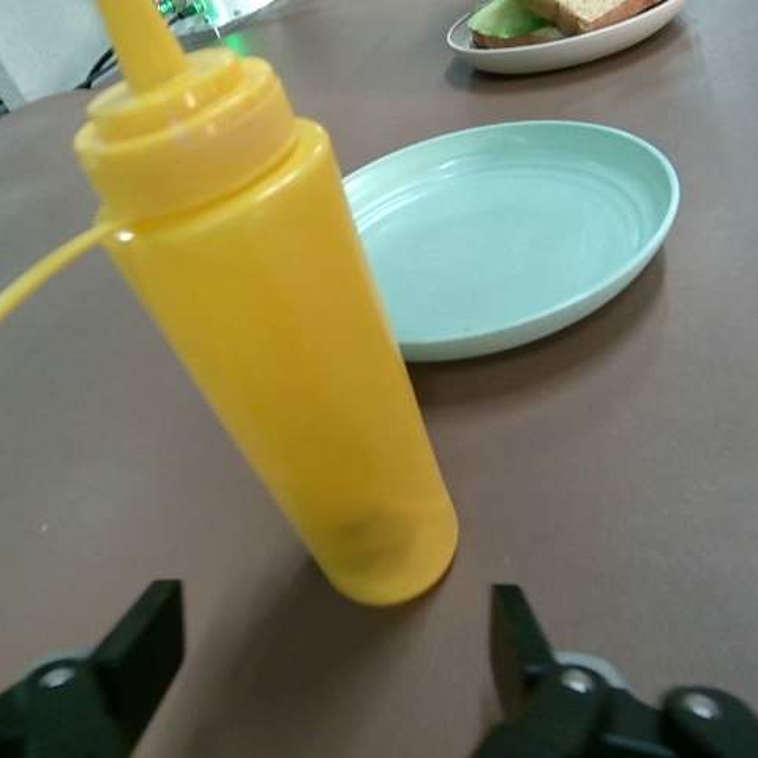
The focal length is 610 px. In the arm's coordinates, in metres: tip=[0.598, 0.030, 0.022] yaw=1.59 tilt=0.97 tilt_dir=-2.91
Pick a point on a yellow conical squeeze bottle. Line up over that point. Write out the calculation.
Yellow conical squeeze bottle: at (239, 248)
Where the gripper would land: (371, 646)
Error right in the picture ≈ 0.017 m (measured in the arm's xy plane; from this camera angle, the point appears left of the landing spot)
Error up in the picture ≈ 0.012 m
Picture right, in the arm's axes = (cos(yaw), sin(yaw)) = (cos(1.59), sin(1.59)) = (-0.019, 1.000)
Picture up, in the arm's axes = (-sin(yaw), cos(yaw)) = (-1.000, -0.019)
Move = error right × picture right + error up × picture up = 0.017 × (-0.019, 1.000) + 0.012 × (-1.000, -0.019) = (-0.012, 0.017) m
New position = tip + move = (0.598, 0.030) + (-0.012, 0.017) = (0.586, 0.047) m
Distance to move = √((-0.012)² + 0.017²) = 0.021 m
Lined up before the move (within 0.02 m)? 0.021 ≥ 0.02, so no
